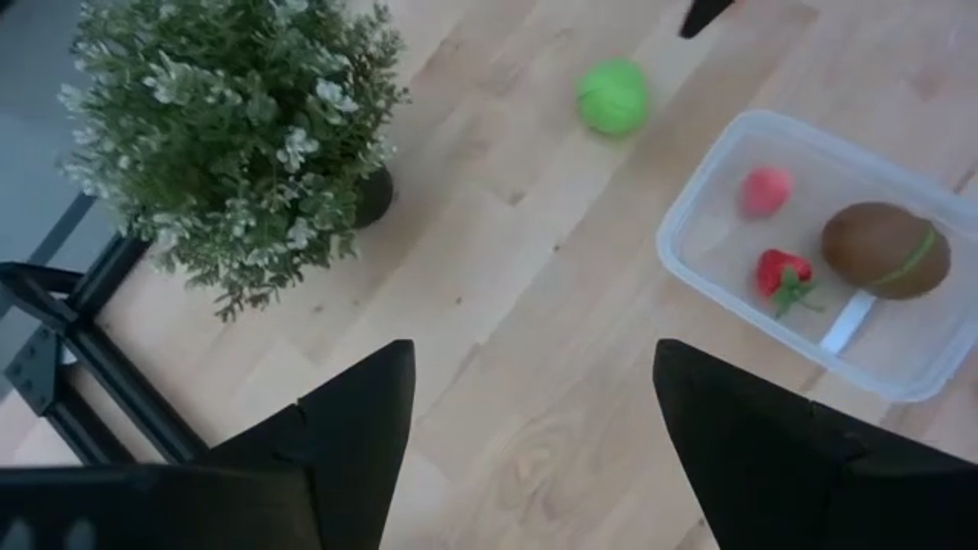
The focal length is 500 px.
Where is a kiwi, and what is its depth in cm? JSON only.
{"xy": [877, 251], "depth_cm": 28.8}
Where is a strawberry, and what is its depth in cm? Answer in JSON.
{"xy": [784, 275], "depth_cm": 31.1}
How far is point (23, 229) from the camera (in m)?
1.545
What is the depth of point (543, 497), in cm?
34.9
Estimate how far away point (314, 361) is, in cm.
40.0
